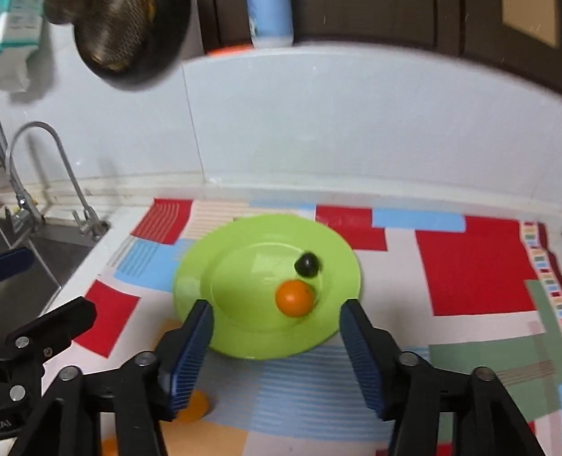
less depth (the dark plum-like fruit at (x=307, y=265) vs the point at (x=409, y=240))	dark plum-like fruit at (x=307, y=265)
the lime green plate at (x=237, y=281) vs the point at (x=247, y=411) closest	point at (x=247, y=411)
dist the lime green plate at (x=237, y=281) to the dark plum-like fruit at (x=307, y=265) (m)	0.09
